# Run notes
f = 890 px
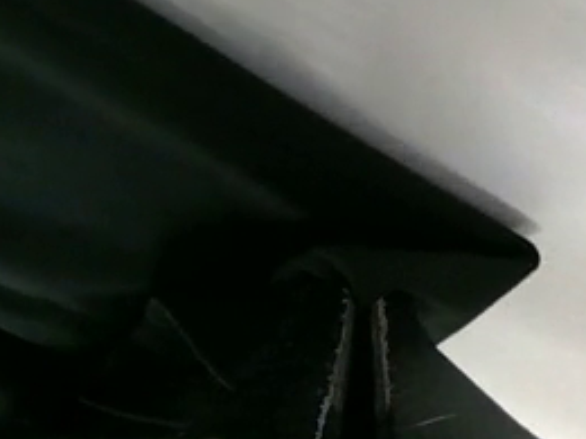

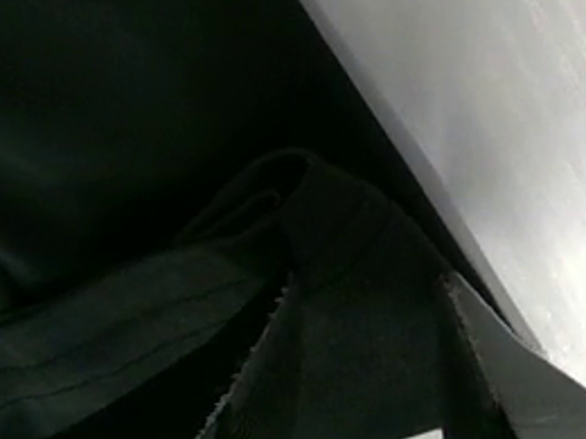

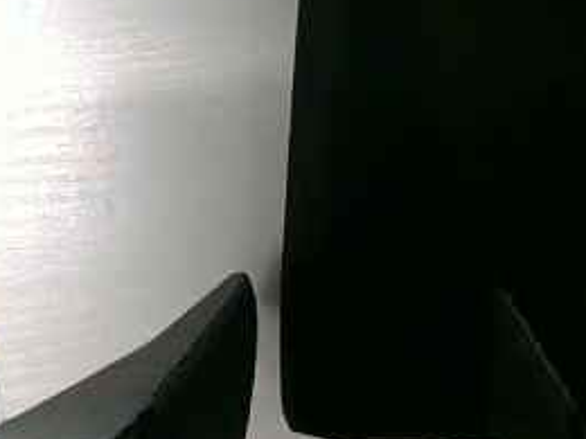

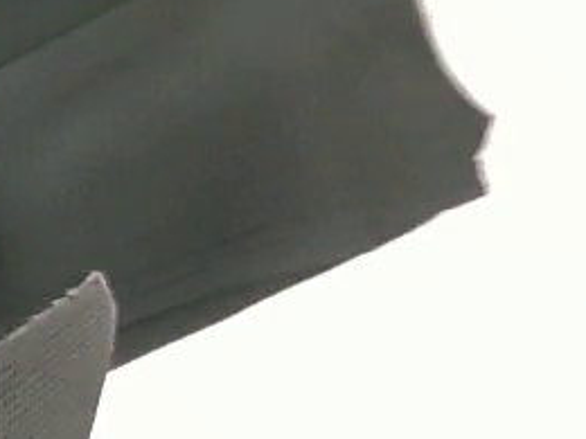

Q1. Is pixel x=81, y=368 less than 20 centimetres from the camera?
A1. yes

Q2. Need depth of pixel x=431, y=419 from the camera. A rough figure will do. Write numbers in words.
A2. thirty-three centimetres

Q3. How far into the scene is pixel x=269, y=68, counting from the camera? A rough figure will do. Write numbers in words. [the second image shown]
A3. fourteen centimetres

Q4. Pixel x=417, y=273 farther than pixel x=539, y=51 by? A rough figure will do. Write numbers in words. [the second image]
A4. three centimetres

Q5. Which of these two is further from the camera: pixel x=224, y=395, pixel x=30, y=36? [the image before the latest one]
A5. pixel x=30, y=36

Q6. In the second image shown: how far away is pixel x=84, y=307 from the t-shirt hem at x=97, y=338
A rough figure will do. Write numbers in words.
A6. one centimetre

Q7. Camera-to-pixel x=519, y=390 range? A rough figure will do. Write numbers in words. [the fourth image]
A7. thirty-four centimetres

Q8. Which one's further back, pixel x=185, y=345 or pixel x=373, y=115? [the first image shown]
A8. pixel x=185, y=345

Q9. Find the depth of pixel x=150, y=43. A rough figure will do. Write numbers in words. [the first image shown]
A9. thirteen centimetres

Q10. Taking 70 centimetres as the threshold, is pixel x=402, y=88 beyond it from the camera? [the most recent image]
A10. no

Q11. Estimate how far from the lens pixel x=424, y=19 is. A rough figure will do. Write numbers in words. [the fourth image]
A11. thirty-two centimetres

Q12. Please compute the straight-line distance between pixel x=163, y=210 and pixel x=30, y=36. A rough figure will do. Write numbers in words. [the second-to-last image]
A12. four centimetres

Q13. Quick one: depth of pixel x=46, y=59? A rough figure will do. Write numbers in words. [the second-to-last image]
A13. fourteen centimetres

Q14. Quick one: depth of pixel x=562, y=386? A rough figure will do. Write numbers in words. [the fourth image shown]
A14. thirty-five centimetres

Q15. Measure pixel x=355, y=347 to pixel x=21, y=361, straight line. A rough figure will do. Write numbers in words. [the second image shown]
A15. seven centimetres

